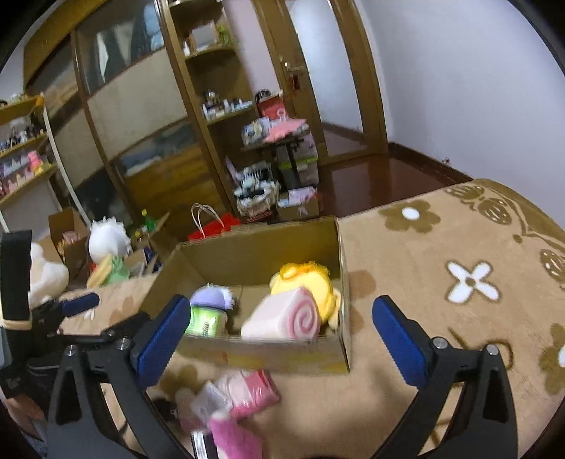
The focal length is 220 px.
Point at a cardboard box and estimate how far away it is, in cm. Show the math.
Location: (304, 211)
Edges: (277, 207), (319, 207)
Apparent span = 319 − 277 = 42 px
Physical span ≈ 23.9 cm
Depth = focal length × physical span ÷ apparent span = 220 × 23.9 ÷ 42 = 125.2 cm
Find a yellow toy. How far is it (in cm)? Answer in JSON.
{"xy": [313, 276], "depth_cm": 25.7}
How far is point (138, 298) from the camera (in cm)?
40.2
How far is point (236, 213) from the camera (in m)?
1.353
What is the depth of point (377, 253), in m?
0.321
